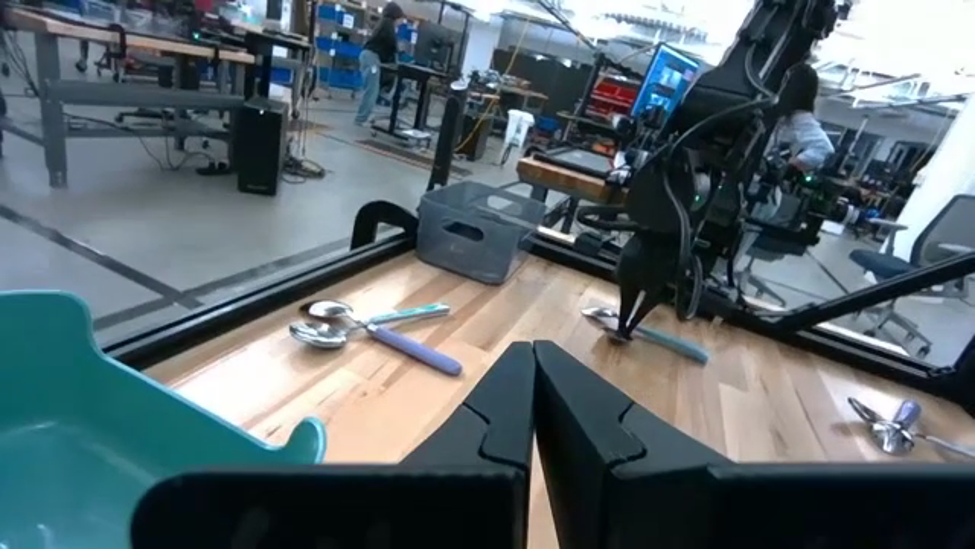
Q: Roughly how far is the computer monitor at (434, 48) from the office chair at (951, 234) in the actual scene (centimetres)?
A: ~438.2 centimeters
